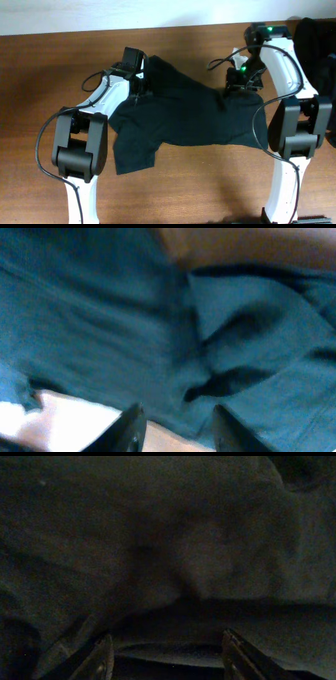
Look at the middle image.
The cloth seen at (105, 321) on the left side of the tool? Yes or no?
yes
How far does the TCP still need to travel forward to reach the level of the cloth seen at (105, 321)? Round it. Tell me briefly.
Something like 11 centimetres.
